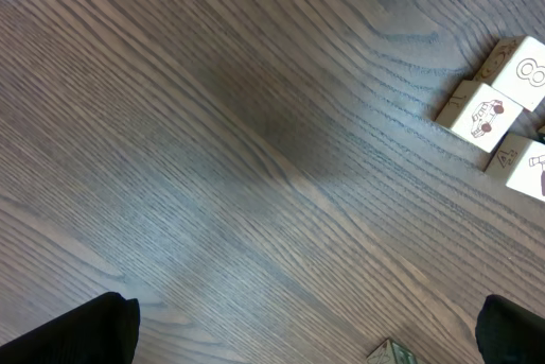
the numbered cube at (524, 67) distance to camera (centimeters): 18.5
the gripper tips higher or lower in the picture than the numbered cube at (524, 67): lower
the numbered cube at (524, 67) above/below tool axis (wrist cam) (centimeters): 5.1 up
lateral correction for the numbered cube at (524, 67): right
